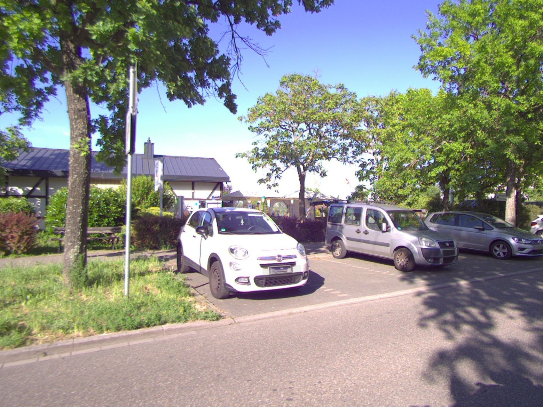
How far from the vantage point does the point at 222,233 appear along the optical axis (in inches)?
255

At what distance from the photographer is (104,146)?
25.7ft

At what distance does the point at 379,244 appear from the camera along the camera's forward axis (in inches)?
385

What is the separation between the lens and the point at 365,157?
23.3 m

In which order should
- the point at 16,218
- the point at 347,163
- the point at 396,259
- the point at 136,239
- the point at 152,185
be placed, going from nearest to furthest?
the point at 396,259 → the point at 16,218 → the point at 136,239 → the point at 152,185 → the point at 347,163

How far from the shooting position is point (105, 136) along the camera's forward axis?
26.4 ft

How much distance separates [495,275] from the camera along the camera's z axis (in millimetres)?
8391

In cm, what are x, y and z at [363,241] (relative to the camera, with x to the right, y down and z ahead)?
(278, 110, 1028)

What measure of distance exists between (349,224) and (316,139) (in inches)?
324

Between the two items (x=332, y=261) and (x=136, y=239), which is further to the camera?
(x=136, y=239)

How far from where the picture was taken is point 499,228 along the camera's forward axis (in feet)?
38.6

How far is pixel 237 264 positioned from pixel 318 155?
48.9ft

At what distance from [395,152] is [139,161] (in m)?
14.0

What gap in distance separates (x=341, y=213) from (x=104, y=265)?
695 centimetres

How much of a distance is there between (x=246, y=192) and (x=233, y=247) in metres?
15.9

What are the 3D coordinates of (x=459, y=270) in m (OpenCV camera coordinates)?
(4.90, 1.68, 8.85)

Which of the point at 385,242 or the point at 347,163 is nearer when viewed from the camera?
the point at 385,242

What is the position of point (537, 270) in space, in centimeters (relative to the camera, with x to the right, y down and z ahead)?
(714, 173, 909)

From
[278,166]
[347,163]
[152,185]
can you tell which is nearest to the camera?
[152,185]

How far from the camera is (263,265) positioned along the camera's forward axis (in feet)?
19.4

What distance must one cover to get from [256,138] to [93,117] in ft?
40.7

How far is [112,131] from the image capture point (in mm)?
8367

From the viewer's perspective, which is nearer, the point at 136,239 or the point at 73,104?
the point at 73,104
